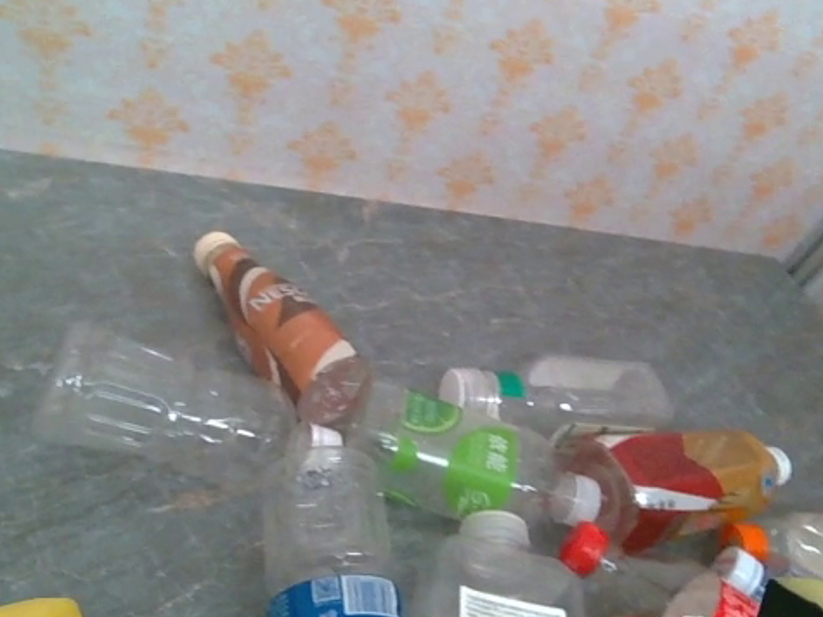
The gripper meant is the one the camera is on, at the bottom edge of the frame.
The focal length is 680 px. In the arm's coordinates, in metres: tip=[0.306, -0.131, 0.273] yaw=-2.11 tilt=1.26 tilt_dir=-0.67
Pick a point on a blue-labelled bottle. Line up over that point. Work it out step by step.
Blue-labelled bottle: pixel (331, 614)
Spot straight below the gripper: below the picture
Offset right in the picture ≈ 0.035 m
Offset up in the picture ≈ 0.092 m
Picture right, in the arm's axes = (cos(yaw), sin(yaw)) = (cos(-2.11), sin(-2.11)) = (-0.513, -0.858)
Picture up, in the arm's axes = (-sin(yaw), cos(yaw)) = (0.858, -0.513)
Move = offset right * picture right + offset up * picture up = 0.035 * (-0.513, -0.858) + 0.092 * (0.858, -0.513) = (0.061, -0.077) m
Target = tip + move = (0.306, -0.131) + (0.061, -0.077) = (0.367, -0.208) m
Length of the move = sqrt(0.061^2 + (-0.077)^2) = 0.098 m
Already lined up (within 0.02 m)? 0.098 >= 0.02, so no
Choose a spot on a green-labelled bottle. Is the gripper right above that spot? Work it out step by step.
Green-labelled bottle: pixel (461, 458)
Spot straight below the gripper: below the picture
Offset right in the picture ≈ 0.104 m
Offset up in the picture ≈ 0.198 m
Picture right, in the arm's axes = (cos(yaw), sin(yaw)) = (cos(-2.11), sin(-2.11)) = (-0.513, -0.858)
Picture up, in the arm's axes = (-sin(yaw), cos(yaw)) = (0.858, -0.513)
Move = offset right * picture right + offset up * picture up = 0.104 * (-0.513, -0.858) + 0.198 * (0.858, -0.513) = (0.117, -0.191) m
Target = tip + move = (0.306, -0.131) + (0.117, -0.191) = (0.423, -0.322) m
Length of the move = sqrt(0.117^2 + (-0.191)^2) = 0.224 m
Lined up (within 0.02 m)? 0.224 >= 0.02, so no
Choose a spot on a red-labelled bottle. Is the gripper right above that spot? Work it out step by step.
Red-labelled bottle: pixel (669, 475)
Spot straight below the gripper: below the picture
Offset right in the picture ≈ 0.239 m
Offset up in the picture ≈ 0.210 m
Picture right, in the arm's axes = (cos(yaw), sin(yaw)) = (cos(-2.11), sin(-2.11)) = (-0.513, -0.858)
Picture up, in the arm's axes = (-sin(yaw), cos(yaw)) = (0.858, -0.513)
Move = offset right * picture right + offset up * picture up = 0.239 * (-0.513, -0.858) + 0.210 * (0.858, -0.513) = (0.058, -0.313) m
Target = tip + move = (0.306, -0.131) + (0.058, -0.313) = (0.364, -0.444) m
Length of the move = sqrt(0.058^2 + (-0.313)^2) = 0.318 m
Lined up (within 0.02 m)? 0.318 >= 0.02, so no
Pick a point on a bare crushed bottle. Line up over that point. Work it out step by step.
Bare crushed bottle: pixel (149, 401)
Spot straight below the gripper: below the picture
Offset right in the picture ≈ -0.067 m
Offset up in the picture ≈ 0.182 m
Picture right, in the arm's axes = (cos(yaw), sin(yaw)) = (cos(-2.11), sin(-2.11)) = (-0.513, -0.858)
Picture up, in the arm's axes = (-sin(yaw), cos(yaw)) = (0.858, -0.513)
Move = offset right * picture right + offset up * picture up = -0.067 * (-0.513, -0.858) + 0.182 * (0.858, -0.513) = (0.191, -0.036) m
Target = tip + move = (0.306, -0.131) + (0.191, -0.036) = (0.497, -0.167) m
Length of the move = sqrt(0.191^2 + (-0.036)^2) = 0.194 m
Already lined up (within 0.02 m)? 0.194 >= 0.02, so no
